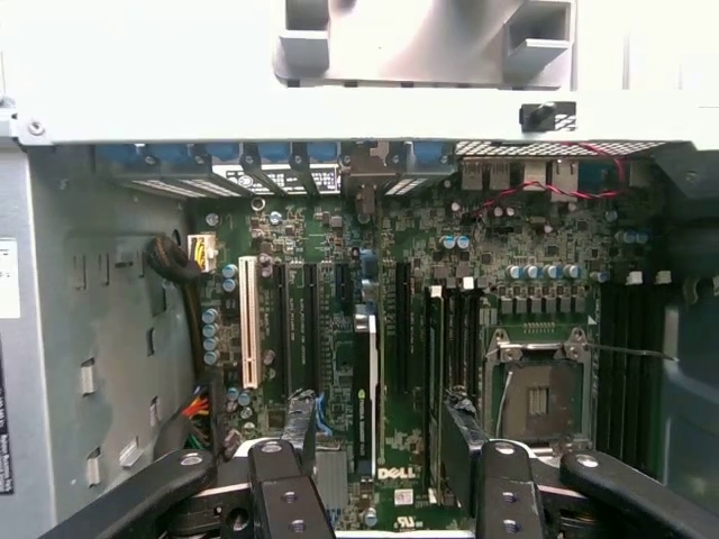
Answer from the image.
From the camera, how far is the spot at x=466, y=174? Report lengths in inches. About 11.0 in.
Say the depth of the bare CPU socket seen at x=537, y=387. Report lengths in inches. About 12.2 in.
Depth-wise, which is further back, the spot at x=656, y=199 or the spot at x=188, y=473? The spot at x=656, y=199.
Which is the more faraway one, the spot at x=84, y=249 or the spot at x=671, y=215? The spot at x=671, y=215.
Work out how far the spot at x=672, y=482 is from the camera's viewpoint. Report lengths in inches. About 12.1 in.
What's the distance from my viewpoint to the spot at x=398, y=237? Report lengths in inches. About 11.8 in.
